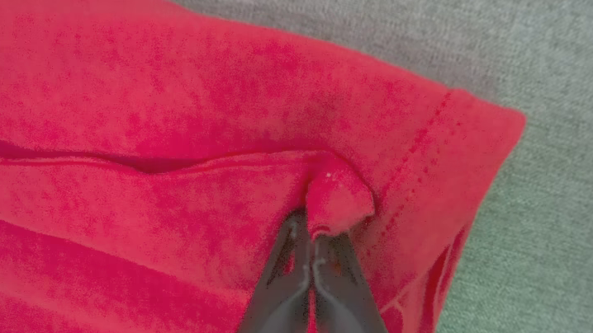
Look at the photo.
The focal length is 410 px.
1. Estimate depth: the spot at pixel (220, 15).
10.8 cm from the camera.
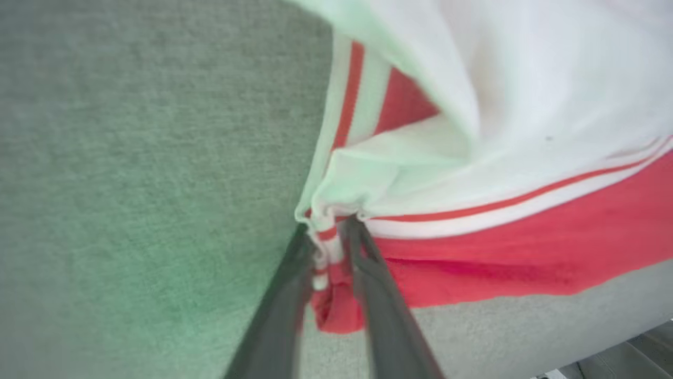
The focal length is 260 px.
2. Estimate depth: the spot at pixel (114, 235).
7.3 cm from the camera.
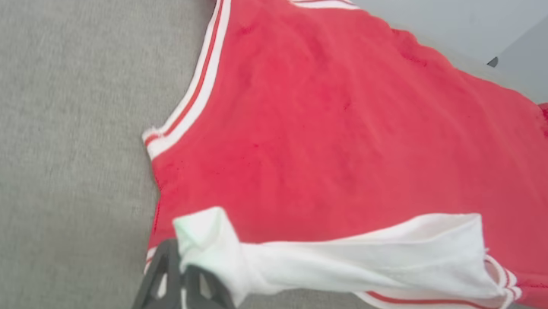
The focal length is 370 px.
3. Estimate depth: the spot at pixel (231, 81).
28.2 cm from the camera.
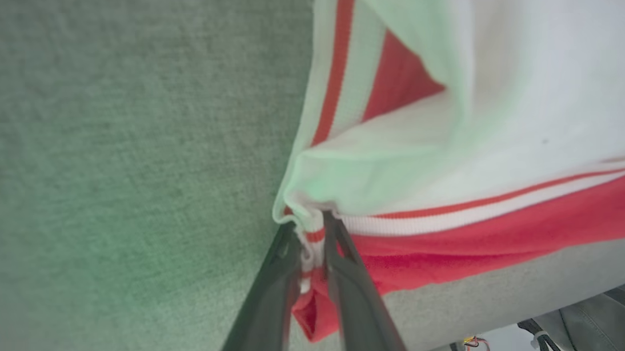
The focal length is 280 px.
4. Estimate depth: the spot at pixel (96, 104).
6.7 cm from the camera.
